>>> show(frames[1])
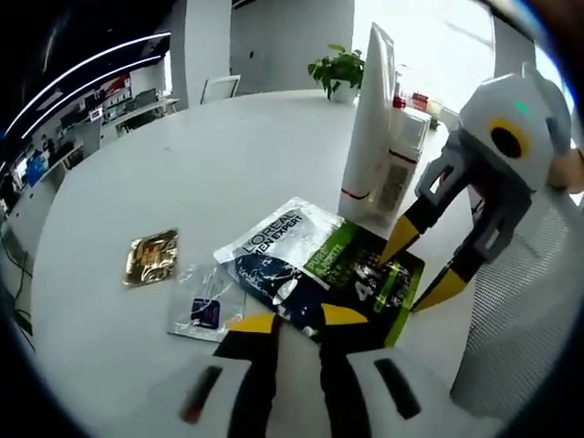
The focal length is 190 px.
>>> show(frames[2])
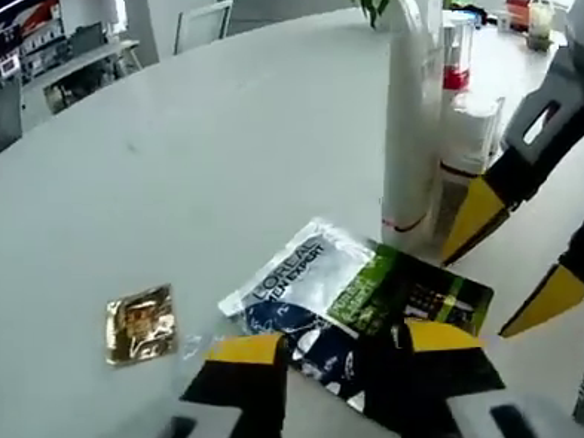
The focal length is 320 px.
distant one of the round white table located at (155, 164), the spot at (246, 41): The spot at (246, 41)
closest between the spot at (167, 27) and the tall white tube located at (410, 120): The tall white tube located at (410, 120)
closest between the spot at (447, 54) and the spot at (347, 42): The spot at (447, 54)
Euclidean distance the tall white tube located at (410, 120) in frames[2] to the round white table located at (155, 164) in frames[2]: 342 millimeters
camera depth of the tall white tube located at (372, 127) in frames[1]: 130 millimeters
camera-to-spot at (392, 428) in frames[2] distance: 141 millimeters
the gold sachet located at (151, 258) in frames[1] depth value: 147 millimeters
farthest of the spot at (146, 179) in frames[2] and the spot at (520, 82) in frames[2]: The spot at (520, 82) in frames[2]
